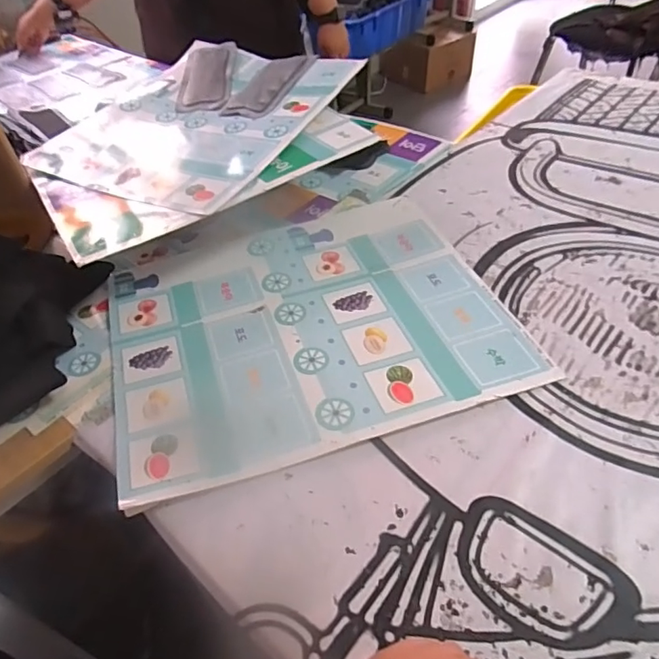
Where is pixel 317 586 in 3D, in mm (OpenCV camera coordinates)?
(-11, 213, 425)

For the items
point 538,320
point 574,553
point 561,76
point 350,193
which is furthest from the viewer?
point 561,76

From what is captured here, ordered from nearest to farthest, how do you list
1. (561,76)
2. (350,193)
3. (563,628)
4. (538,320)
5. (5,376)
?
(563,628) < (5,376) < (538,320) < (350,193) < (561,76)

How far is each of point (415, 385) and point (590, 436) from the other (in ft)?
0.567

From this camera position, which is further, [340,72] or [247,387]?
[340,72]

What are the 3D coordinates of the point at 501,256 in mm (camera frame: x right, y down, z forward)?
(233, -100, 723)

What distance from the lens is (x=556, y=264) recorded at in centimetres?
70.9

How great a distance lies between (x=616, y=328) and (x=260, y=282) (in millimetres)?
436

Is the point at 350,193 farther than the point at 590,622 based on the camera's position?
Yes

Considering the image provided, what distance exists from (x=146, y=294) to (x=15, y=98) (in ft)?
2.938

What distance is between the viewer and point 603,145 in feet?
3.048

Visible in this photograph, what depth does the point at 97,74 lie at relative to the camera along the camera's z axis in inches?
52.49

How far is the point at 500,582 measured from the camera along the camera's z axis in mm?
429

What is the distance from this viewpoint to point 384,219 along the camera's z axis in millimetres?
785

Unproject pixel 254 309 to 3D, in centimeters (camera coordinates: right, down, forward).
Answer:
(-9.8, -2.6, 65.9)

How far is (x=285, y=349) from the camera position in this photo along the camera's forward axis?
60.5cm

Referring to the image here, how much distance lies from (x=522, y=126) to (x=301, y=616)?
36.40 inches

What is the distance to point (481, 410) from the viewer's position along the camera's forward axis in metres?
0.548

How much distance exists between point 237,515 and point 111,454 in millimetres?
154

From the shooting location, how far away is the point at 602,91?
3.597 feet

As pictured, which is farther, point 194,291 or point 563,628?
point 194,291

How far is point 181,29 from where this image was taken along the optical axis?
50.79 inches

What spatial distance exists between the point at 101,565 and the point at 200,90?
952 millimetres
